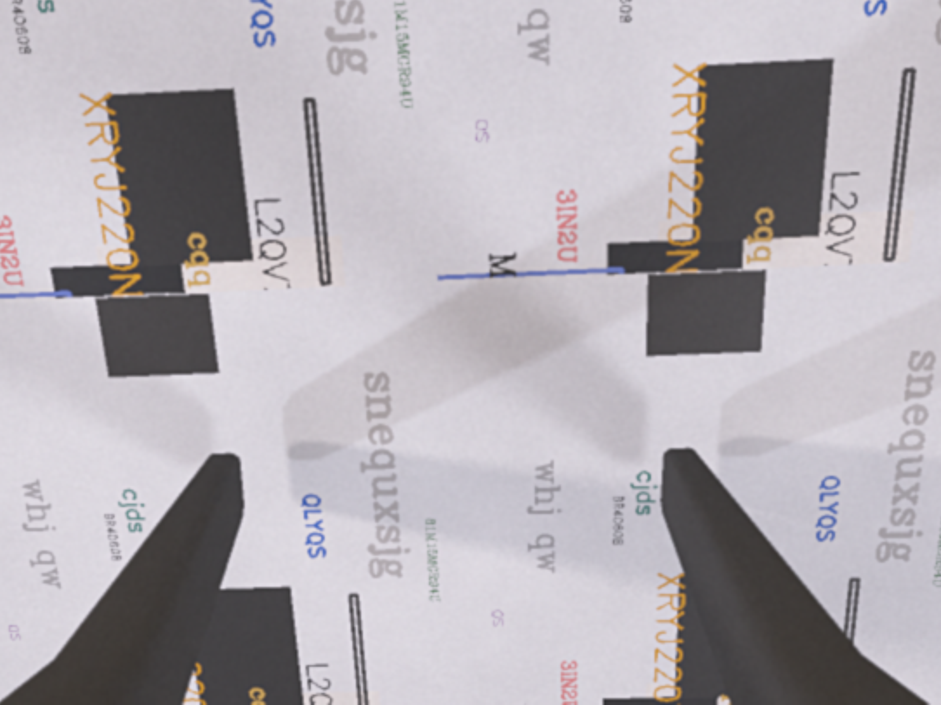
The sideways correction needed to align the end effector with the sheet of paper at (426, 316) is 0.4 cm left.
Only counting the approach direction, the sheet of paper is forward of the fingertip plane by 0.6 cm.
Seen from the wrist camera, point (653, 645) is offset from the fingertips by 3.4 cm right.
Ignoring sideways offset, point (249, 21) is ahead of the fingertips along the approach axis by 0.6 cm.
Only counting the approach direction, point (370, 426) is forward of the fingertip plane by 0.6 cm.
